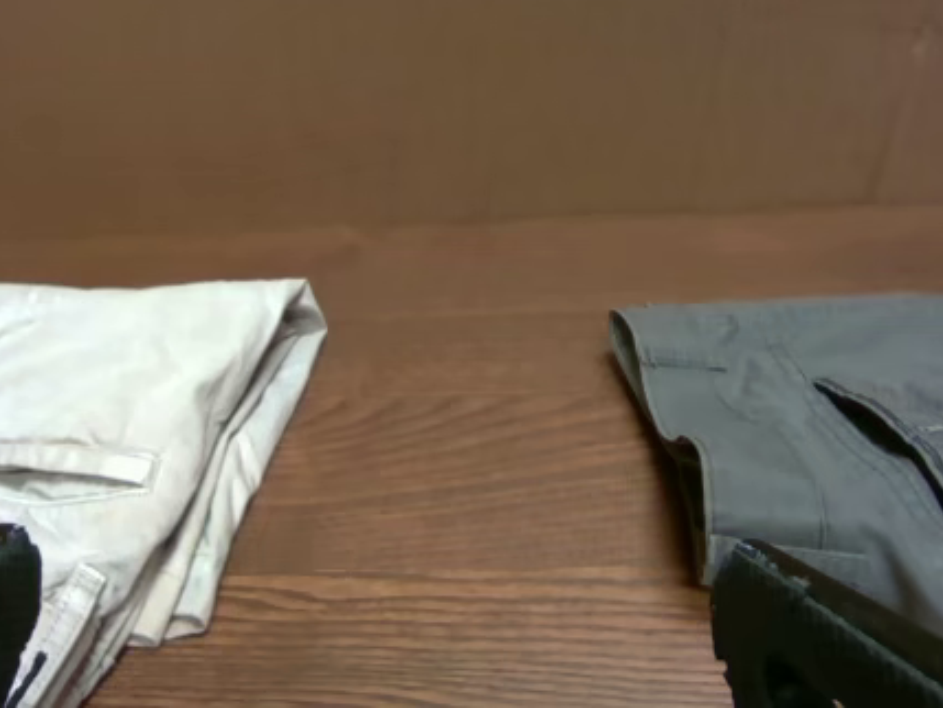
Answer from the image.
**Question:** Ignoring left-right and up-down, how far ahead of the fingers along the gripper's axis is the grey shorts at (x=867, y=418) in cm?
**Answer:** Still 19.3 centimetres.

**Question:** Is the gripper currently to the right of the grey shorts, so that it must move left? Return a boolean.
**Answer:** false

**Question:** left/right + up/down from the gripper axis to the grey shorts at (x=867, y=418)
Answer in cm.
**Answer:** It's 21.7 centimetres right and 10.9 centimetres down in the gripper's frame.

